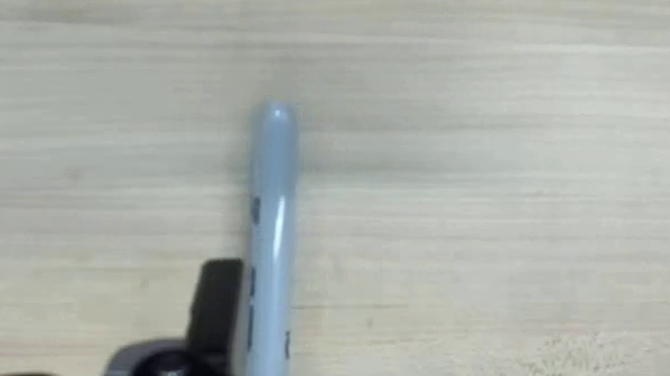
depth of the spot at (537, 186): 230 mm.
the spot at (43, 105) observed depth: 197 mm.
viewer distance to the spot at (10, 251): 203 mm.
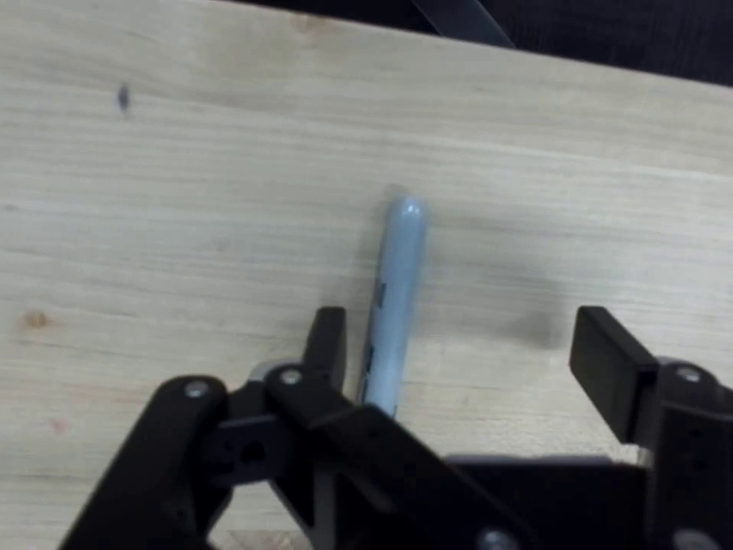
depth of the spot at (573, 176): 162 mm.
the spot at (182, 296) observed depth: 154 mm.
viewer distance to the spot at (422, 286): 164 mm.
